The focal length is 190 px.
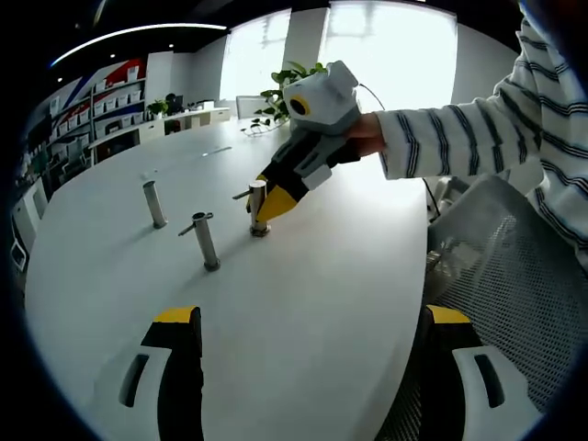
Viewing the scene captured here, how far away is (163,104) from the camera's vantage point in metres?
1.99

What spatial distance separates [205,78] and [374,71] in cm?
393.0

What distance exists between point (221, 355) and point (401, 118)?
31.9cm

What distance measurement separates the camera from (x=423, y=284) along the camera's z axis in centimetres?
20.1

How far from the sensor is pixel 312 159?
0.677ft

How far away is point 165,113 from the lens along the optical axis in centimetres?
230.6

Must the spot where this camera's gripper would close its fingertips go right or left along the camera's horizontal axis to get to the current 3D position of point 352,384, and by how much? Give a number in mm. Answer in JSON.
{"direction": "right", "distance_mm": 32}

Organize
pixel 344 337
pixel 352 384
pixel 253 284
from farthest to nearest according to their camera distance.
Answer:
pixel 253 284 → pixel 344 337 → pixel 352 384

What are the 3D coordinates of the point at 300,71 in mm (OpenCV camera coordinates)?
(-30, -695, 680)

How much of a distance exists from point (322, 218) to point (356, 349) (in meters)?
0.19

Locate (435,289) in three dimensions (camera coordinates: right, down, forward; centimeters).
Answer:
(20.7, 10.5, 25.1)

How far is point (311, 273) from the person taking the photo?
202mm

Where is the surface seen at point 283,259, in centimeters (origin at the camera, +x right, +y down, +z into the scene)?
(-2.7, 3.9, 21.2)

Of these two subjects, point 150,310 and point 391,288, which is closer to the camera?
point 150,310

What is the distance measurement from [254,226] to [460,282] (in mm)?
299

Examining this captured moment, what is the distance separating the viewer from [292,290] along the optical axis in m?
0.18

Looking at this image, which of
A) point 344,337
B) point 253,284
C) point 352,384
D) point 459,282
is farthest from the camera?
point 459,282

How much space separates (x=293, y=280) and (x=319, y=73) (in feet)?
0.76

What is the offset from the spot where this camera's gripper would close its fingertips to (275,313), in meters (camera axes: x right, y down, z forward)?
(-0.032, 0.021, 0.043)

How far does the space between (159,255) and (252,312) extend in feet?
0.46

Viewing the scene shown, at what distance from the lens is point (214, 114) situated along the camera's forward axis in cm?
255.7

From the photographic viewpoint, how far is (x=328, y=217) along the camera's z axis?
291 millimetres

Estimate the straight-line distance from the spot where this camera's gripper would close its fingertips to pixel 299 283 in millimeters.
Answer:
75

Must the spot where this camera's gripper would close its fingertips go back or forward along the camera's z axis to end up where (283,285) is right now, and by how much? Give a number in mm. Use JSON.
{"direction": "forward", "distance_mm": 69}

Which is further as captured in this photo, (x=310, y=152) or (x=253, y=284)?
(x=310, y=152)

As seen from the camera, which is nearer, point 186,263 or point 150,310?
point 150,310

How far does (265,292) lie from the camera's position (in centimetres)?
17.5
